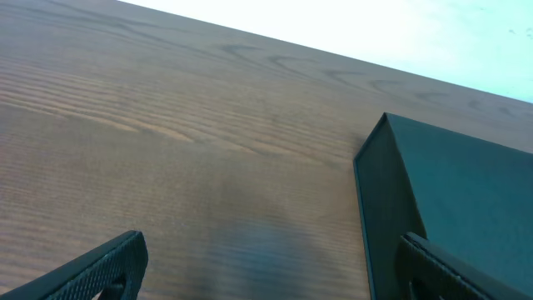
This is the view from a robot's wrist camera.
Input: Which way is the teal-black cardboard box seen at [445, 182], left or right of the gripper jaws?
Options: right | left
Output: right
Input: What distance along the pointing axis separates the jaws from the teal-black cardboard box?
Options: 0.217 m | 0.074 m | 0.127 m | 0.043 m
Output: 0.127 m
